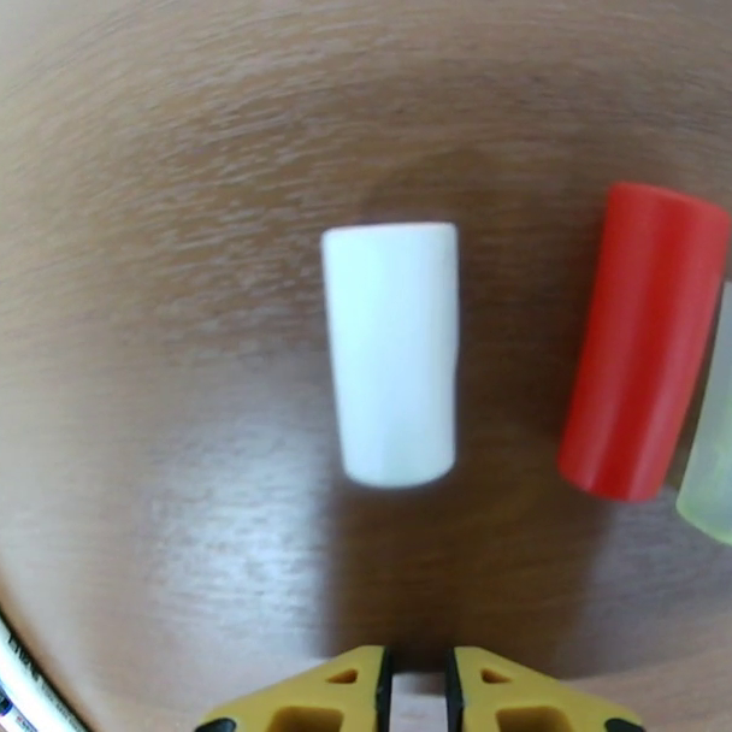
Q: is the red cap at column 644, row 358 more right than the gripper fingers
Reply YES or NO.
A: YES
